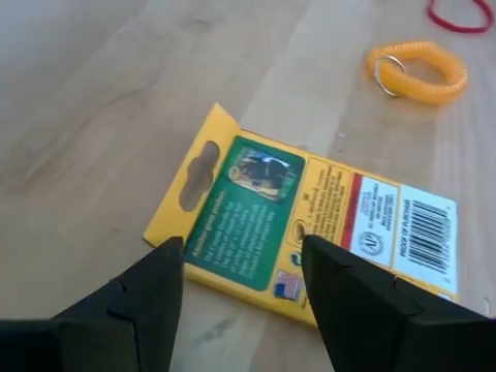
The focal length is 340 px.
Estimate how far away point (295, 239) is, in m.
0.127
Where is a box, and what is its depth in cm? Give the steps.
Pixel: (258, 194)
Edge pixels: (173, 179), (455, 294)
Size in the image = √((455 − 173)² + (294 − 179)²) = 305 px
True size ≈ 11.1 cm
Depth = focal length × true size ÷ size in the image = 340 × 11.1 ÷ 305 = 12.4 cm
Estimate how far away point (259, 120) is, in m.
0.172
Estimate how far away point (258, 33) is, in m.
0.210
